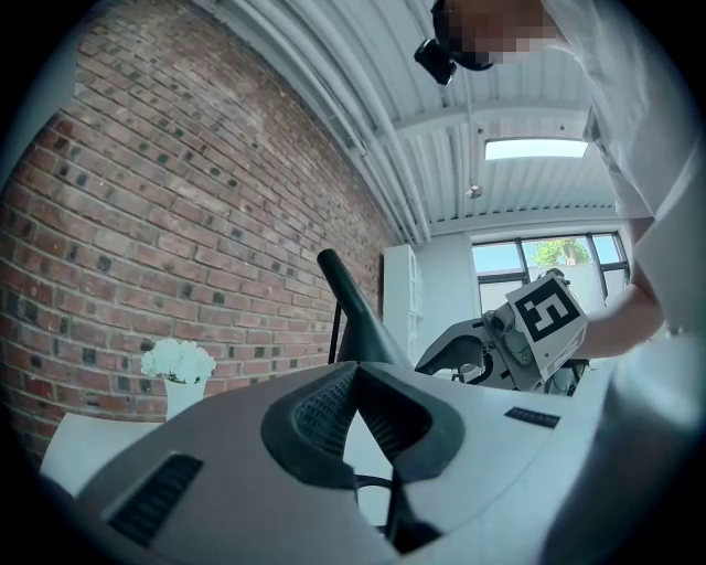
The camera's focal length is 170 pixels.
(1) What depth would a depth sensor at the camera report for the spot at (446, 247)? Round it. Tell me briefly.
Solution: Relative to the camera, the spot at (446, 247) sits at a depth of 253 cm.
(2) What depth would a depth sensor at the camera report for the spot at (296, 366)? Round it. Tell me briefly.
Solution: Relative to the camera, the spot at (296, 366) sits at a depth of 70 cm.
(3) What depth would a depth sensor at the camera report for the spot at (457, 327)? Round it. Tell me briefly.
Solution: Relative to the camera, the spot at (457, 327) sits at a depth of 20 cm.
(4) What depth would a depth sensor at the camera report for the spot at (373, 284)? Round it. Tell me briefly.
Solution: Relative to the camera, the spot at (373, 284) sits at a depth of 151 cm.
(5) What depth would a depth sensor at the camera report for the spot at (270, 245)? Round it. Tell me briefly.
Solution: Relative to the camera, the spot at (270, 245) sits at a depth of 64 cm.
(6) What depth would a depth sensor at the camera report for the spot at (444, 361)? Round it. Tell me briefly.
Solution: Relative to the camera, the spot at (444, 361) sits at a depth of 20 cm.
